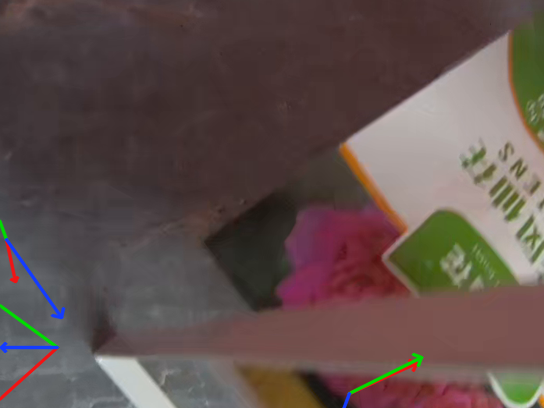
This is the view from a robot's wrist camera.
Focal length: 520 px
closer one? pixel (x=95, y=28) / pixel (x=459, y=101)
pixel (x=459, y=101)

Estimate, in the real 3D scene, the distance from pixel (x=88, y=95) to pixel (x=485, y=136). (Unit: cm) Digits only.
19.3

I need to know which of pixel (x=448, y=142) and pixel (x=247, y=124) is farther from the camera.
pixel (x=247, y=124)

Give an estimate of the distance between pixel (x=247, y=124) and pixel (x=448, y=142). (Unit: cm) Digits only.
17.5

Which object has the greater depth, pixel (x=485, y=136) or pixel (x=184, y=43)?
pixel (x=184, y=43)

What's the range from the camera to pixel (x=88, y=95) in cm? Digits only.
27.6

